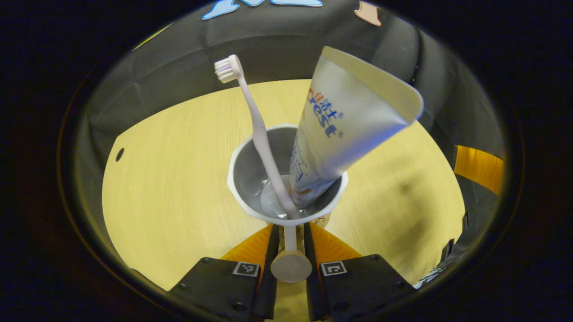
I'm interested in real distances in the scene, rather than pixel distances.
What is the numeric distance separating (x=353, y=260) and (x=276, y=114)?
29.0 centimetres

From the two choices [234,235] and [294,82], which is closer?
[234,235]

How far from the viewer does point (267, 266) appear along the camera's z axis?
64 millimetres

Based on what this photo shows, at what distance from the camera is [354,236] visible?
0.565ft

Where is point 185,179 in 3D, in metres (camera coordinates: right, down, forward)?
(-0.182, 0.029, 0.207)

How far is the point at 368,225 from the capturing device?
0.592 ft

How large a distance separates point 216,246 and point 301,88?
1.426 ft

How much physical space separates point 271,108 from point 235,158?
23.4cm

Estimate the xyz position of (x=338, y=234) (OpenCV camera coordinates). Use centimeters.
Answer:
(7.2, 11.3, 17.4)

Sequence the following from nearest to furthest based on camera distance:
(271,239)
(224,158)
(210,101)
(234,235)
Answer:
(271,239)
(234,235)
(224,158)
(210,101)

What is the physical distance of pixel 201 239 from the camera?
160 millimetres

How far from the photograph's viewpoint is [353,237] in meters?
0.172

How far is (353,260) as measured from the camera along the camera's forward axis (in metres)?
0.060

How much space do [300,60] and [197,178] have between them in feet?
1.623

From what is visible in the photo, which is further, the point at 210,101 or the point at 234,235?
the point at 210,101

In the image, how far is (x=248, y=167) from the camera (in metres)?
0.120

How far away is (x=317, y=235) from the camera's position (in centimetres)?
10.3

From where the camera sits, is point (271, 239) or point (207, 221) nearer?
point (271, 239)

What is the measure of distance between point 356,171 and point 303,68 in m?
0.439

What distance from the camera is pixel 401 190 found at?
8.34 inches

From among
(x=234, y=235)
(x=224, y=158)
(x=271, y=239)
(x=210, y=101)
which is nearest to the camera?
(x=271, y=239)

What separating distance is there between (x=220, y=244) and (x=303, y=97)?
1.246ft

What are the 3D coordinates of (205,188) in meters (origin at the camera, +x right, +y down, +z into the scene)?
(-0.132, 0.044, 0.200)
